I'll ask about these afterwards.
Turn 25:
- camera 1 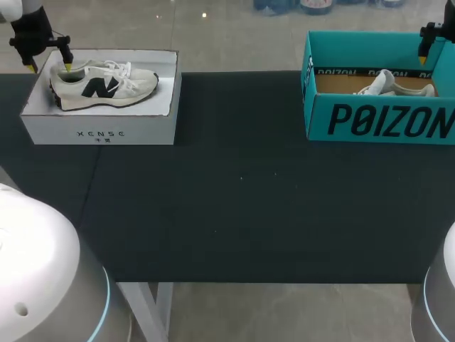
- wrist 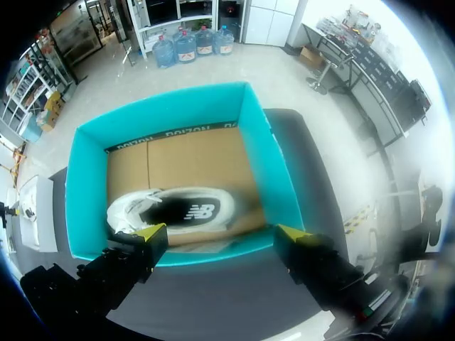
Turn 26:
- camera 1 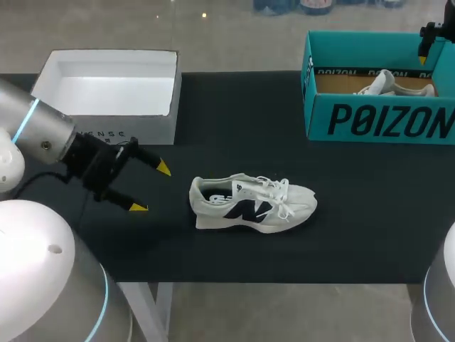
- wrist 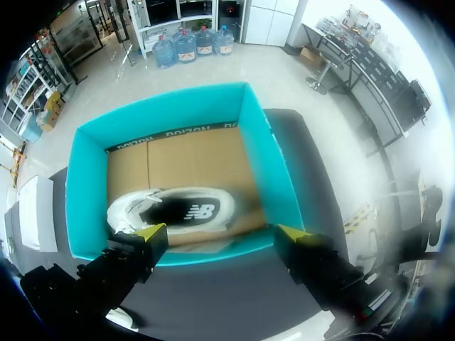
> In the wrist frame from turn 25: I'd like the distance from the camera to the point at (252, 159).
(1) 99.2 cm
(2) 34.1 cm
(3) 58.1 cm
2
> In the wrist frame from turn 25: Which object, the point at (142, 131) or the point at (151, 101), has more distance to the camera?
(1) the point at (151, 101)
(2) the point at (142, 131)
2
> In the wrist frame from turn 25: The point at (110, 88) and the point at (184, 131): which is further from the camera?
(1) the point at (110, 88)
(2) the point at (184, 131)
1
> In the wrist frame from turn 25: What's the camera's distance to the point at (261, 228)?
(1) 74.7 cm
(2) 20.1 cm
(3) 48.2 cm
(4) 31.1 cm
4
